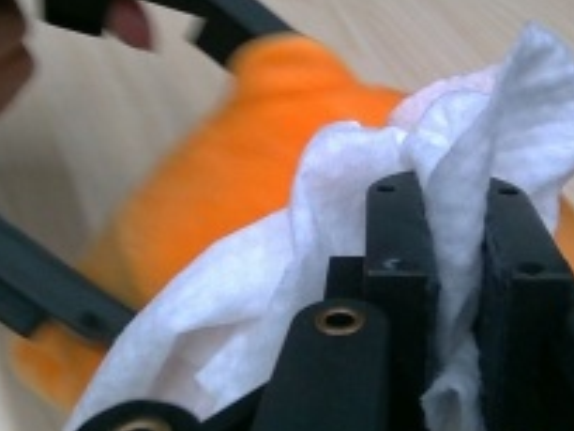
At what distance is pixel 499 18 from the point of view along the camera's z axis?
13.54 inches

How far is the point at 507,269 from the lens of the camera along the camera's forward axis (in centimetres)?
7.1

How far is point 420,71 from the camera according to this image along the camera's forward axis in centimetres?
30.7

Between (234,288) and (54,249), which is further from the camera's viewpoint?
(54,249)

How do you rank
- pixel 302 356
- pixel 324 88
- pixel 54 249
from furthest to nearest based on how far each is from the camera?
1. pixel 54 249
2. pixel 324 88
3. pixel 302 356

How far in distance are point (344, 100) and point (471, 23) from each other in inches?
9.76

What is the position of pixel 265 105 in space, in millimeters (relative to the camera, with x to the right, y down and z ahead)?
(-4, -24, 132)

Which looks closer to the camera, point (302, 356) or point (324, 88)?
point (302, 356)

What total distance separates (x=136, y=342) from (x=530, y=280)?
6.0 centimetres

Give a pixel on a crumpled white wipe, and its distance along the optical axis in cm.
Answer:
(445, 178), 8.9 cm

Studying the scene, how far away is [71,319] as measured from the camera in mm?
110

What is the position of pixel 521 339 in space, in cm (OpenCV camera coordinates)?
(2.8, 1.5, 7.1)

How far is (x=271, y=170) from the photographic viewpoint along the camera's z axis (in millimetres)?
126

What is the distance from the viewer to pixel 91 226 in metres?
0.237

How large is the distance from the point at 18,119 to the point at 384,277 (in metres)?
0.236

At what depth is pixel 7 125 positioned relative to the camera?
0.874 feet

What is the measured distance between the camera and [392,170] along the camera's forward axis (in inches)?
3.98

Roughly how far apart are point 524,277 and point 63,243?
0.194 metres
